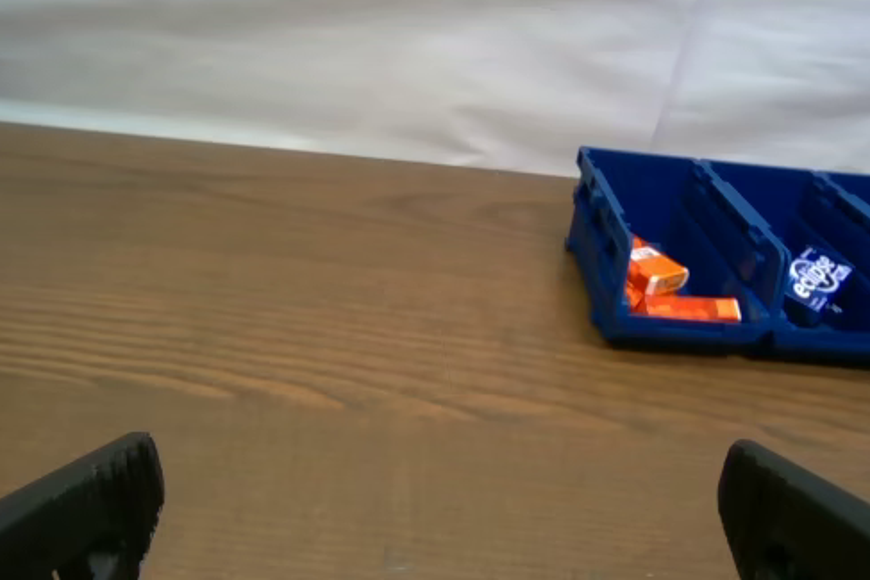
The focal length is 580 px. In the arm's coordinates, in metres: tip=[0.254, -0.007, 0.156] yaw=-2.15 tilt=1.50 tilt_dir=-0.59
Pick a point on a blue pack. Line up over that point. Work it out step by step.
Blue pack: at (820, 275)
Where the gripper would land: below the image
Offset right in the image ≈ 0.258 m
Offset up in the image ≈ 0.279 m
Image right, in the arm's axes = (cos(yaw), sin(yaw)) = (cos(-2.15), sin(-2.15)) = (-0.547, -0.837)
Image up, in the arm's axes = (-sin(yaw), cos(yaw)) = (0.837, -0.547)
Move = offset right · image right + offset up · image up = 0.258 · (-0.547, -0.837) + 0.279 · (0.837, -0.547) = (0.092, -0.369) m
Target = tip + move = (0.254, -0.007) + (0.092, -0.369) = (0.346, -0.376) m
Distance to move = √(0.092² + (-0.369)²) = 0.380 m
Lined up before moving (within 0.02 m)? 0.380 ≥ 0.02, so no
